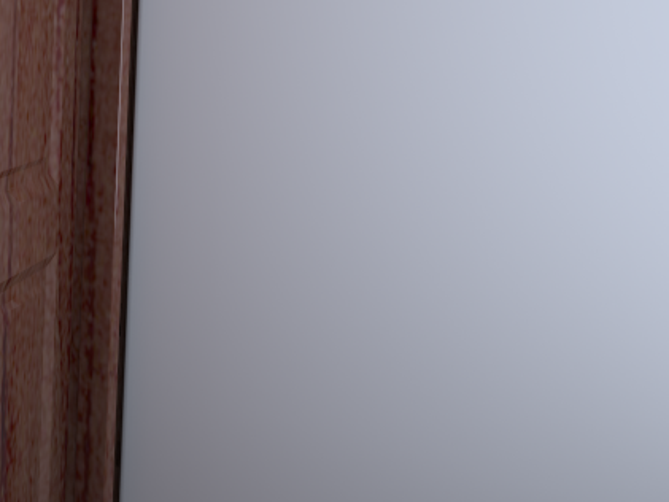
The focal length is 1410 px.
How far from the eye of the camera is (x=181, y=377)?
193 cm

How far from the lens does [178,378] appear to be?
76.1 inches

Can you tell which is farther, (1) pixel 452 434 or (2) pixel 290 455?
(2) pixel 290 455

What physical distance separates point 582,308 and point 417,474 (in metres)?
0.31

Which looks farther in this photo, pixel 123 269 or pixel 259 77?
pixel 123 269

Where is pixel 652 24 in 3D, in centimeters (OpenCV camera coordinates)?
(34, -24, 151)

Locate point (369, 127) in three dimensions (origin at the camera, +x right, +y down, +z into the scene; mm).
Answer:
(42, -150, 1715)

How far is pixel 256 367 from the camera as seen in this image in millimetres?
1857

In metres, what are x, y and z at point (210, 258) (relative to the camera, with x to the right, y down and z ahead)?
(-0.16, 0.01, 1.88)

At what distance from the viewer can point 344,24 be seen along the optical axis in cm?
171

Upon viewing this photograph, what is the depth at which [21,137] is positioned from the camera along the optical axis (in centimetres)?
170

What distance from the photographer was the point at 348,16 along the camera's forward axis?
171 cm

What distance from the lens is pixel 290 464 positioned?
6.06 ft

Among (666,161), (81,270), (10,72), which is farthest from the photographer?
(81,270)

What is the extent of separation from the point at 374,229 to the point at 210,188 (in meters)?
0.25

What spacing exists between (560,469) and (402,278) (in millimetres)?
282

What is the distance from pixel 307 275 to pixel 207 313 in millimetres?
175

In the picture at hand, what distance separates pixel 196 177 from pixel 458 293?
0.41 meters

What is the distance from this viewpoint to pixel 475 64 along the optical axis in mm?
1625

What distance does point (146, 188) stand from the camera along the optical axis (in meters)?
1.92

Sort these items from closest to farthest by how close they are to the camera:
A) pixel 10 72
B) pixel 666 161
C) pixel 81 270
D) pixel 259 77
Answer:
pixel 666 161, pixel 10 72, pixel 259 77, pixel 81 270

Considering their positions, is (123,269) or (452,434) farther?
(123,269)

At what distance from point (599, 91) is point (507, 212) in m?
0.18
